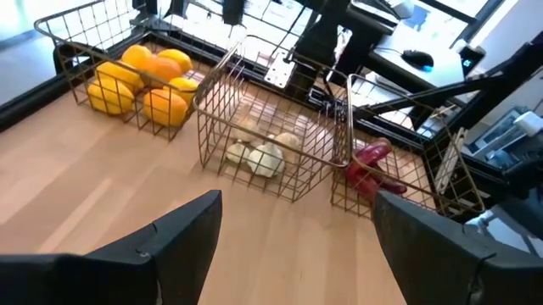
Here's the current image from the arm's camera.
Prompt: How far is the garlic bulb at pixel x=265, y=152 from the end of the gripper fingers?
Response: Something like 30.6 cm.

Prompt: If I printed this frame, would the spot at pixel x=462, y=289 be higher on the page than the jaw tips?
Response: No.

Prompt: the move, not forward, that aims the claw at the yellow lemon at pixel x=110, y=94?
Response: The offset is 26.1 cm to the left and 0.0 cm up.

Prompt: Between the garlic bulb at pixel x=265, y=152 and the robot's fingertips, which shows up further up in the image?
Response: The garlic bulb at pixel x=265, y=152 is further up in the image.

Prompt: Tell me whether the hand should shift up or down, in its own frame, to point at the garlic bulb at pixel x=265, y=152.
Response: In the gripper's own frame, the vertical direction toward the garlic bulb at pixel x=265, y=152 is down.

